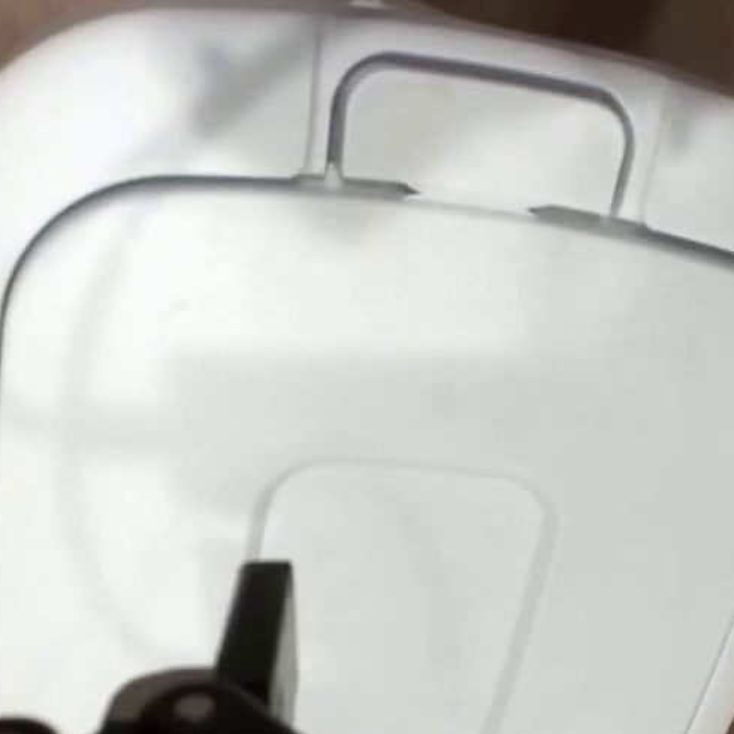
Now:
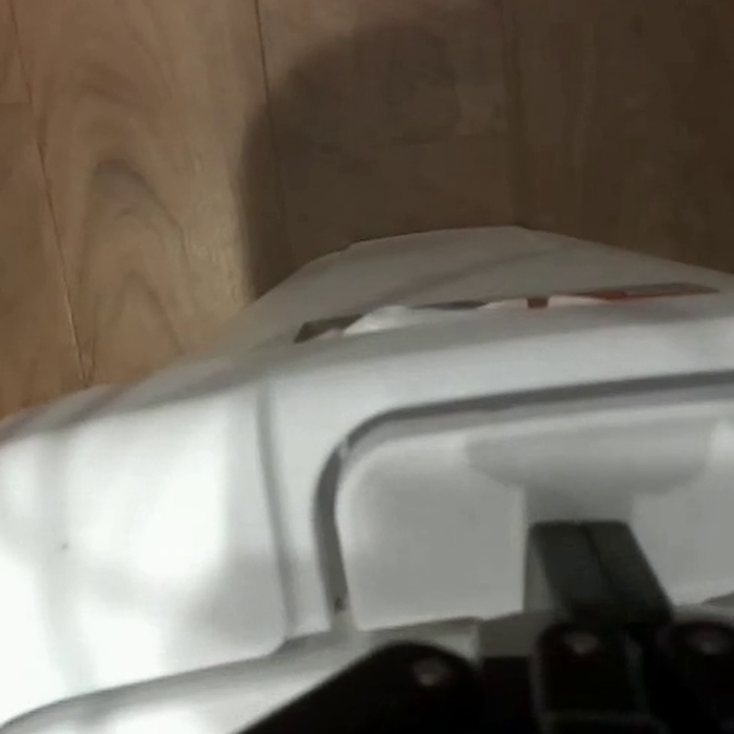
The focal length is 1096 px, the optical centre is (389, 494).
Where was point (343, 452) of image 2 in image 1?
[356, 69]
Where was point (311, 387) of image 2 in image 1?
[348, 26]
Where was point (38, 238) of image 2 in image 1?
out of view
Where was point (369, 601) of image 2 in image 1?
[353, 161]
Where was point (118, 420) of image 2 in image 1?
[231, 13]
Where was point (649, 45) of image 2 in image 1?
out of view
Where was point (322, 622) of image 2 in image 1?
[323, 167]
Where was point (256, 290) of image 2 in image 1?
out of view
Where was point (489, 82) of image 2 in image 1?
out of view
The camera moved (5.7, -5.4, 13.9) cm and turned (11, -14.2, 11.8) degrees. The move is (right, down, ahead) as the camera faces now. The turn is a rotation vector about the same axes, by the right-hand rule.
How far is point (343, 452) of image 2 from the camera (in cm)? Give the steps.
Same point in image 1: (356, 69)
Lens distortion: small
Without the rotation = (356, 69) rotated by (-11, 14.2, -11.8) degrees = (562, 280)
Disparity in x = 562 - 343 = 219 px
Pixels from centre = 562 - 389 = 173 px
Depth = (focal length × move right - pixels from centre × move ahead) / disparity = (1096 × 5.7 - 173 × 13.9) / 219 = (6247.2 - 2404.7) / 219 = 3842.5 / 219 = 17.5 cm
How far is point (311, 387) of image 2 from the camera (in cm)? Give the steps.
Same point in image 1: (348, 26)
Lens distortion: small
Without the rotation = (348, 26) rotated by (-11, 14.2, -11.8) degrees = (546, 244)
Disparity in x = 546 - 311 = 235 px
Pixels from centre = 546 - 389 = 157 px
Depth = (focal length × move right - pixels from centre × move ahead) / disparity = (1096 × 5.7 - 157 × 13.9) / 235 = (6247.2 - 2182.3) / 235 = 4064.9 / 235 = 17.3 cm
